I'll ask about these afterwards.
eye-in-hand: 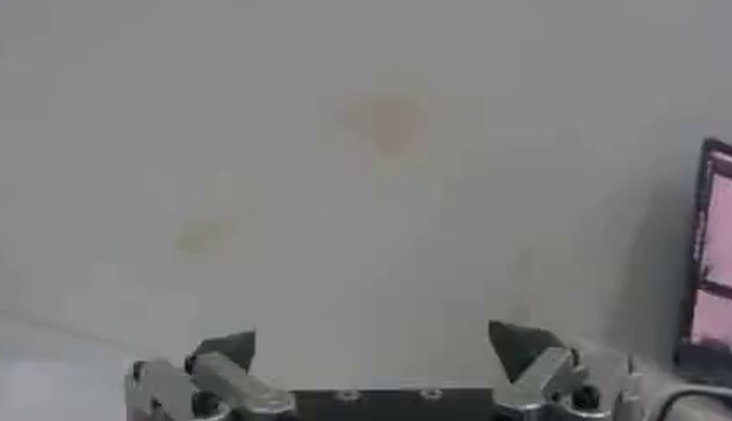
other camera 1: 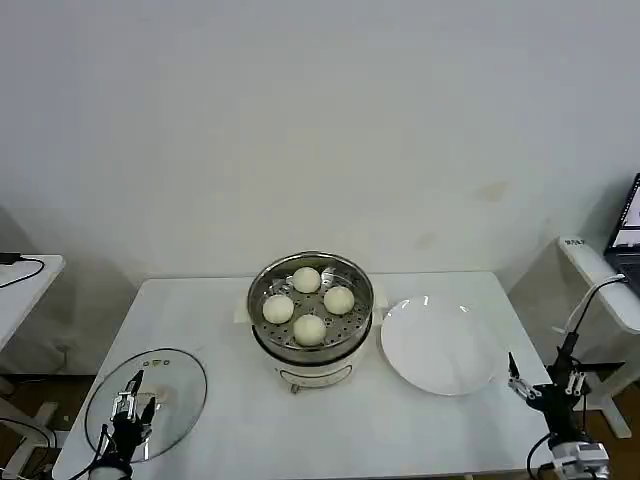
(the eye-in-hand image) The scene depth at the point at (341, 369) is 656 mm.
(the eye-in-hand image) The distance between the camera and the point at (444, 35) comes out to 635 mm.
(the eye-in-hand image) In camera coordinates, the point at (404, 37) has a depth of 629 mm.
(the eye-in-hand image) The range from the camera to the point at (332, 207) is 638 mm.
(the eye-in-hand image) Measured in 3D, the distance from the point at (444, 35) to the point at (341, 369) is 393 mm.
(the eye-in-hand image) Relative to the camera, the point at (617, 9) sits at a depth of 659 mm.
